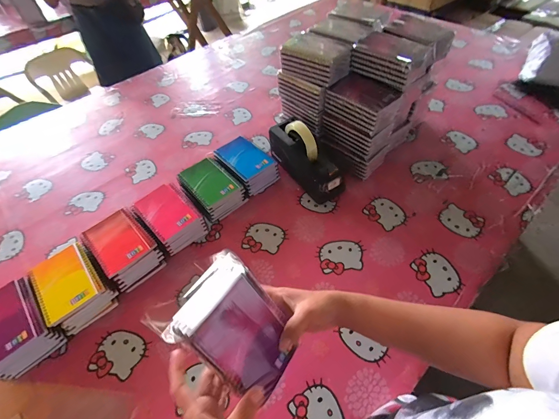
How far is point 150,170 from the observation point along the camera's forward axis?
0.743m

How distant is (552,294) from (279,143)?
1.700 m

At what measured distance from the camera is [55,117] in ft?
3.004

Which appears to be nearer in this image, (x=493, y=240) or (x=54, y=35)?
(x=493, y=240)

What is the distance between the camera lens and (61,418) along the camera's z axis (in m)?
0.430

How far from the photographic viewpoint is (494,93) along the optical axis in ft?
2.814

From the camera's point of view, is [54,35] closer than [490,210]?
No

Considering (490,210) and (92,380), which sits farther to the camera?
(490,210)

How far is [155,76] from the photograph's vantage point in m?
1.045

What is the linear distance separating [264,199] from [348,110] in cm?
26.3

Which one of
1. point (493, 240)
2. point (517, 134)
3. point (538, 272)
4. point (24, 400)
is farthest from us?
point (538, 272)

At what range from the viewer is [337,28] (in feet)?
2.321

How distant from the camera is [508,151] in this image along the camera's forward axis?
69.9 centimetres

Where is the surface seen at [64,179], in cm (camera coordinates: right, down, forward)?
(-54.8, -7.6, 74.0)

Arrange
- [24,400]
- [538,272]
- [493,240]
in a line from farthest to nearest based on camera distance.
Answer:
[538,272]
[493,240]
[24,400]

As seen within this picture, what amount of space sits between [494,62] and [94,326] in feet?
4.367

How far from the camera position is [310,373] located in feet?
1.468

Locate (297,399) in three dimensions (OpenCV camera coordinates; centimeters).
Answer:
(2.7, 28.1, 43.0)

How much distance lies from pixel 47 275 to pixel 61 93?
6.883 feet

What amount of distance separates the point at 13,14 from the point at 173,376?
2304mm

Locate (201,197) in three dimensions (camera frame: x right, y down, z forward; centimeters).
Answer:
(-16.0, -2.4, 59.6)

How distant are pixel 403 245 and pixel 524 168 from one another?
0.374m

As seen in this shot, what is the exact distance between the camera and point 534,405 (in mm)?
191
